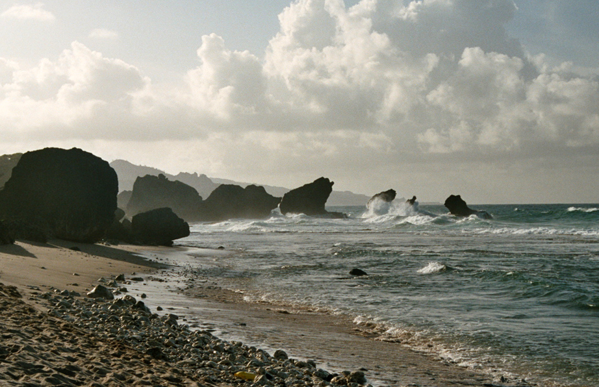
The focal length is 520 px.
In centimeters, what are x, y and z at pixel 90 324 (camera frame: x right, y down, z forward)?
(-353, 222, 873)

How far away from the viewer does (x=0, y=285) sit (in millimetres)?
10517

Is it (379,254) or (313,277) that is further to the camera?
(379,254)

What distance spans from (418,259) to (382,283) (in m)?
8.21

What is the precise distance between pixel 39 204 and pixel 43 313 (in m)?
19.4

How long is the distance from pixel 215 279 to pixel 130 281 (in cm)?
374

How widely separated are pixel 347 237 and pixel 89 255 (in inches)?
1132

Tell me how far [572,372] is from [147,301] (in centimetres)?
952

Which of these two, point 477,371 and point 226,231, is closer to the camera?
point 477,371

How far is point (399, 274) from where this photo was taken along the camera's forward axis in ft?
68.4

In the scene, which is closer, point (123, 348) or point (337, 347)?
point (123, 348)

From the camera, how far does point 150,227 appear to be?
33935mm

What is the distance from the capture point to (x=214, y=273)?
21.5 meters

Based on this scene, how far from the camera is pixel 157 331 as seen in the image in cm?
902

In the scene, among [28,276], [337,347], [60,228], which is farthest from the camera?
[60,228]

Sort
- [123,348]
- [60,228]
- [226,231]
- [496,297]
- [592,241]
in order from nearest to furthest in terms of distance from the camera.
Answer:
1. [123,348]
2. [496,297]
3. [60,228]
4. [592,241]
5. [226,231]

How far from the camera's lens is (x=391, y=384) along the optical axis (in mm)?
7609

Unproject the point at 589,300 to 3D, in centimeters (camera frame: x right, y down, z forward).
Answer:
(816, 301, 1449)

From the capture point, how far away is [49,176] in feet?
87.3

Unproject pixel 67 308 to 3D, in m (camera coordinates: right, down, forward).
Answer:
(-4.37, 2.17, 9.76)

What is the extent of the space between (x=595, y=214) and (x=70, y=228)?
6417 centimetres

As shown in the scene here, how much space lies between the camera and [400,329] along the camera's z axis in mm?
11570

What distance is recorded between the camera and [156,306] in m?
12.4
